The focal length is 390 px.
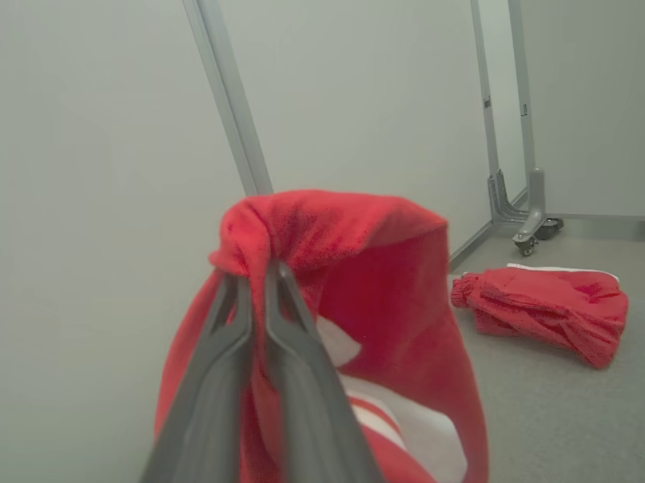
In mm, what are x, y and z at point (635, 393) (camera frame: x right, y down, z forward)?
(275, 134, 374)

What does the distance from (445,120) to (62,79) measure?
1031 mm

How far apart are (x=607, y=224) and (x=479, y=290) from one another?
1174 millimetres

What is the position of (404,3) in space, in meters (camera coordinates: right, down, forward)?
(0.209, -0.614, 1.038)

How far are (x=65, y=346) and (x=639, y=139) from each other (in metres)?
1.416

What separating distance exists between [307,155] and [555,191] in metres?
0.912

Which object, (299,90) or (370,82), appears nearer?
(299,90)

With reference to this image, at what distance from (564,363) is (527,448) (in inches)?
4.70

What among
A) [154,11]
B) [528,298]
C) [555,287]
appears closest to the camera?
[528,298]

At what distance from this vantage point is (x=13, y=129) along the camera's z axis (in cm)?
46.6

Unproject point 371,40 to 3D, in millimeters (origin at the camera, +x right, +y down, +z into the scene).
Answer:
(114, -483, 959)

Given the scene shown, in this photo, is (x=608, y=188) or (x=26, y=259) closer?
(x=26, y=259)

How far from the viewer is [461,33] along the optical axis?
49.00 inches

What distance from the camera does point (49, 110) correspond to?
0.495 metres

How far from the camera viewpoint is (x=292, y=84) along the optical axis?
31.56 inches

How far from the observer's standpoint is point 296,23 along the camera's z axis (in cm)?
79.2

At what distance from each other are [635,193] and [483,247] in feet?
1.390

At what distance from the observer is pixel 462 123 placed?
1.298 m

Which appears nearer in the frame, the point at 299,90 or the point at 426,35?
the point at 299,90

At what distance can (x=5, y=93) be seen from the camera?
0.456 m

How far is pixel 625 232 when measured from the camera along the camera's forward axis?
131.5cm

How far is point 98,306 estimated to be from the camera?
567 millimetres

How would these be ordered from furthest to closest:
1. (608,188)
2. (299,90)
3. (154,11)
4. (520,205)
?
(520,205)
(608,188)
(299,90)
(154,11)
